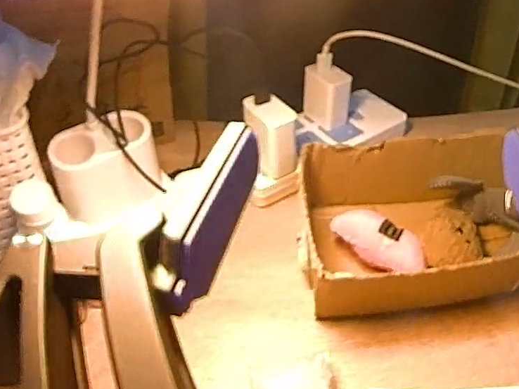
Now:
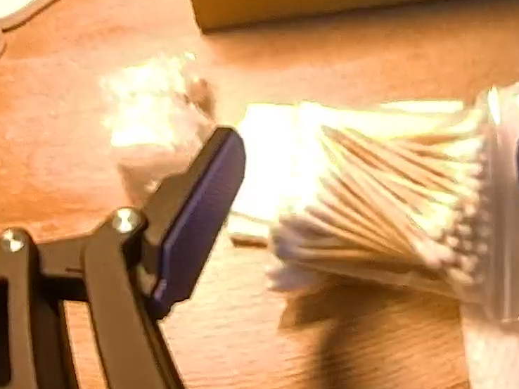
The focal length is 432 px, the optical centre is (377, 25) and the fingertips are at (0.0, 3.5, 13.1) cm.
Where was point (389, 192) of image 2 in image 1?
out of view
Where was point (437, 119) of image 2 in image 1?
out of view
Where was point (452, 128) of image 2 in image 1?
out of view
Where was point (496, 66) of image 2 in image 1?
out of view
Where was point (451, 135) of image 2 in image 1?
out of view
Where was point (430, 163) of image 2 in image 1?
out of view
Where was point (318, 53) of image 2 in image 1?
[416, 344]
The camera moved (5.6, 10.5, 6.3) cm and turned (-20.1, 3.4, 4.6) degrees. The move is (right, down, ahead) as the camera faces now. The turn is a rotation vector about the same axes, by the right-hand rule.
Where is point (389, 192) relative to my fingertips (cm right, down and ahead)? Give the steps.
In image 1: out of view, so can't triangulate
Estimated depth ≈ 13.0 cm
Right of the camera ≈ 0.4 cm
Down from the camera ≈ 5.3 cm
Offset = (right, down, depth) − fingertips = (0.4, 5.3, 13.0) − (0.0, 3.5, 13.1) = (0.4, 1.8, -0.1) cm
Between the fingers? maybe
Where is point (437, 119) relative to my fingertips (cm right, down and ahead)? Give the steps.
In image 1: out of view, so can't triangulate
Estimated depth ≈ 15.0 cm
Right of the camera = (x − centre x) × depth / focal length = (437 − 377) × 15.0 / 432 = 2.1 cm
Down from the camera = (y − centre y) × depth / focal length = (119 − 25) × 15.0 / 432 = 3.3 cm
Offset = (right, down, depth) − fingertips = (2.1, 3.3, 15.0) − (0.0, 3.5, 13.1) = (2.1, -0.2, 1.9) cm
Between the fingers? no
